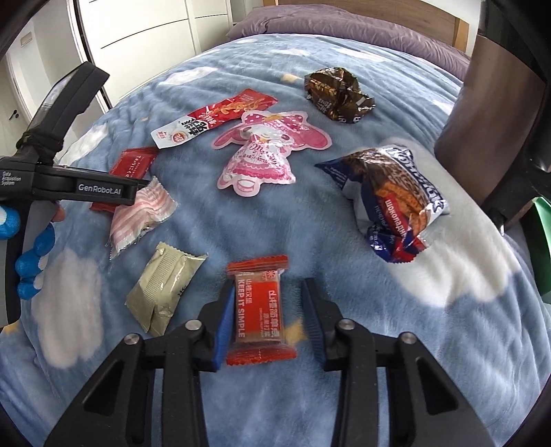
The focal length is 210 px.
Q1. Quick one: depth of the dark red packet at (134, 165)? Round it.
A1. about 18 cm

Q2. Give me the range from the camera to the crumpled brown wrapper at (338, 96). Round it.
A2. about 16 cm

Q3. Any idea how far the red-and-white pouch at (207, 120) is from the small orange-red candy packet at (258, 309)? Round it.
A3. about 20 cm

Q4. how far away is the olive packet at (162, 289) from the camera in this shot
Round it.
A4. about 10 cm

